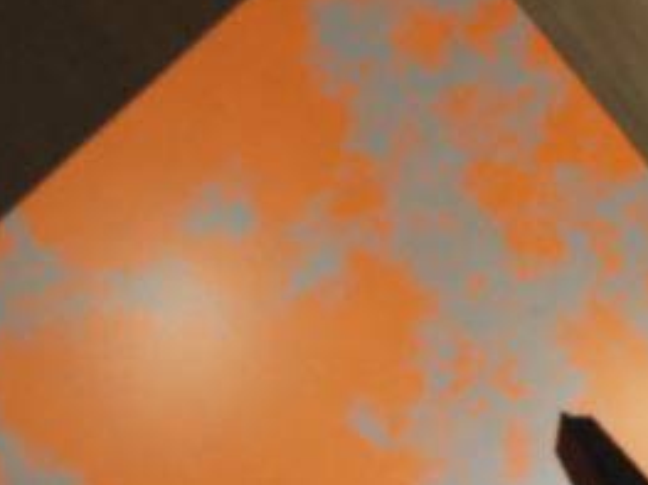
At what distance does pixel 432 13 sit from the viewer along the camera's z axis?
31.2cm

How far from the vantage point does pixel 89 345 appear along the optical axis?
29.4 cm

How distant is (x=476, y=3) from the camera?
0.315m

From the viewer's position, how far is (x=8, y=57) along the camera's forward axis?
86.5 centimetres

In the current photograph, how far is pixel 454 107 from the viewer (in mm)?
318

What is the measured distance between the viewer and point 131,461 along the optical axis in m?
0.302

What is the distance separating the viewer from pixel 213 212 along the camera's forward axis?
0.983 ft

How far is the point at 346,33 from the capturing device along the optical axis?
304 mm
